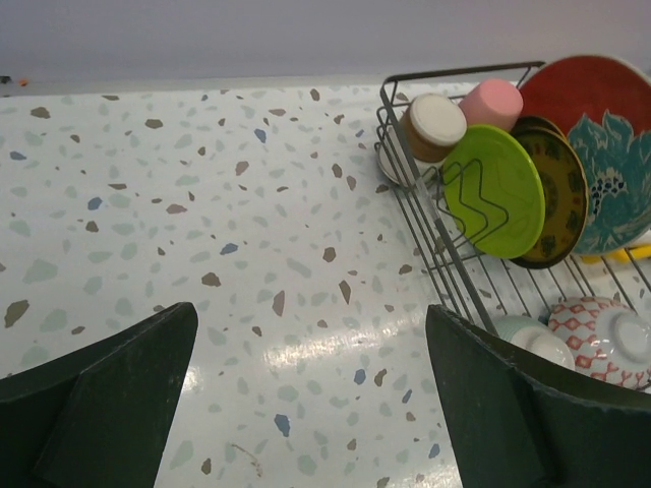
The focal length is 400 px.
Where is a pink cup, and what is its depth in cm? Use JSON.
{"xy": [490, 102], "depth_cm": 42.0}
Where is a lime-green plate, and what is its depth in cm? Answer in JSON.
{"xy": [493, 189], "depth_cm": 43.1}
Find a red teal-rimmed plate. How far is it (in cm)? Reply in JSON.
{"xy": [600, 133], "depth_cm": 40.5}
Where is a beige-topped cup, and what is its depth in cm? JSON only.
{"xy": [434, 124], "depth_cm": 41.0}
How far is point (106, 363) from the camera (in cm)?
8.9
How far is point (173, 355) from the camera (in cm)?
12.6
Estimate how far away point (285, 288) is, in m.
0.423
